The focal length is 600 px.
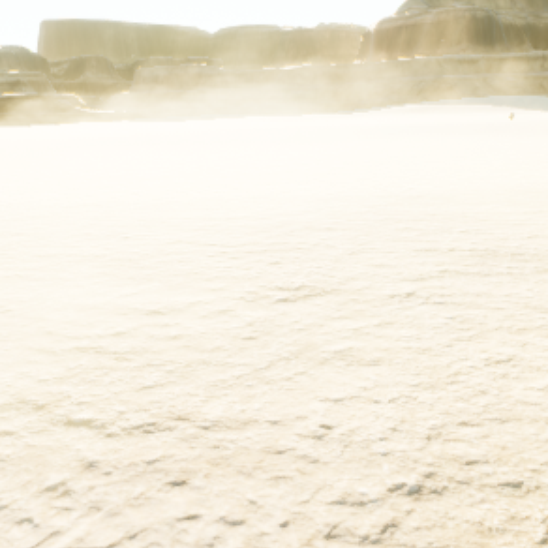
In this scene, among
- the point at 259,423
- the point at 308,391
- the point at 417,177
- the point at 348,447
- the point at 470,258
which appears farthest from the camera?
the point at 417,177

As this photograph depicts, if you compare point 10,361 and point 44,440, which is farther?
point 10,361

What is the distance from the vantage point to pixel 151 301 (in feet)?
14.4

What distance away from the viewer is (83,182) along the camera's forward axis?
40.9 feet

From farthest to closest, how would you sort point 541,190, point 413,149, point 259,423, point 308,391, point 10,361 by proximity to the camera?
point 413,149 > point 541,190 > point 10,361 > point 308,391 > point 259,423

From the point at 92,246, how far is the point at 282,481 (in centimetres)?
468

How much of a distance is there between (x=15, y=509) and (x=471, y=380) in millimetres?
2127

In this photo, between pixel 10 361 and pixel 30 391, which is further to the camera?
pixel 10 361

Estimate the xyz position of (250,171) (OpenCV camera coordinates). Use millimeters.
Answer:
(-544, -2283, 13688)

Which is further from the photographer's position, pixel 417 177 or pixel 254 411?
pixel 417 177

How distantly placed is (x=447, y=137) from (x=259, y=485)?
80.6ft

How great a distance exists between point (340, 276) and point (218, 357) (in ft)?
6.01

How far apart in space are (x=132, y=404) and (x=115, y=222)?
5257 mm

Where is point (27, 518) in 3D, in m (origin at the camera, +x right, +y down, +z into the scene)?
(-0.85, 0.85, 2.01)

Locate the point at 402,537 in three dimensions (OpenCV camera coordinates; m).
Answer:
(0.41, 0.84, 1.89)

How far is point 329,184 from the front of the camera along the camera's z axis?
10.9 metres

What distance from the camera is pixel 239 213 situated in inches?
321

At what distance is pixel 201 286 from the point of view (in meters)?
4.75

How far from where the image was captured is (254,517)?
2.00 meters

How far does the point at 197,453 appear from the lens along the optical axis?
94.2 inches

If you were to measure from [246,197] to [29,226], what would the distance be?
3.35 m

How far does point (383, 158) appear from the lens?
16.0 metres

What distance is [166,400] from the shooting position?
9.35 ft
